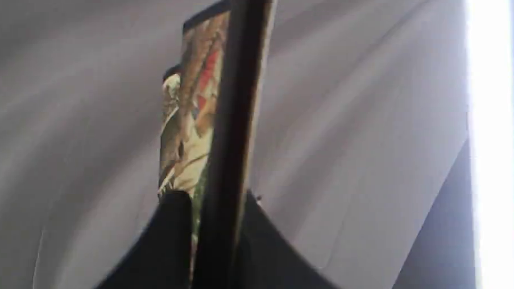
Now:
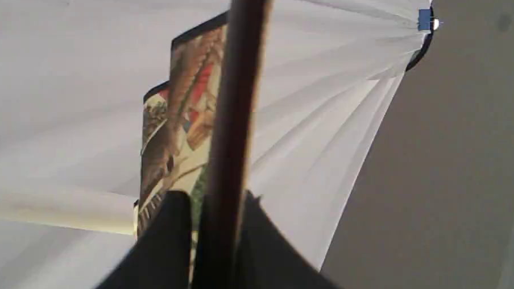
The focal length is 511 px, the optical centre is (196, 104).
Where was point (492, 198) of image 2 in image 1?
out of view
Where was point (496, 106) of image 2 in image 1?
out of view
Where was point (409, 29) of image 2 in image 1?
out of view
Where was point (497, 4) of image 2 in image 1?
out of view
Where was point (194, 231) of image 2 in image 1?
on the gripper
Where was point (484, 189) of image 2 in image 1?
out of view
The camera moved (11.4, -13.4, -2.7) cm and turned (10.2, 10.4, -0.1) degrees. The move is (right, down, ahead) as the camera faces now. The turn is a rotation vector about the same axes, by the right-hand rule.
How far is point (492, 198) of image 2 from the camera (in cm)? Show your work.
Same point in image 1: out of view, so can't triangulate
Depth ≈ 239.1 cm
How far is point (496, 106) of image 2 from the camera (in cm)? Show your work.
Same point in image 1: out of view, so can't triangulate
Depth ≈ 236.1 cm
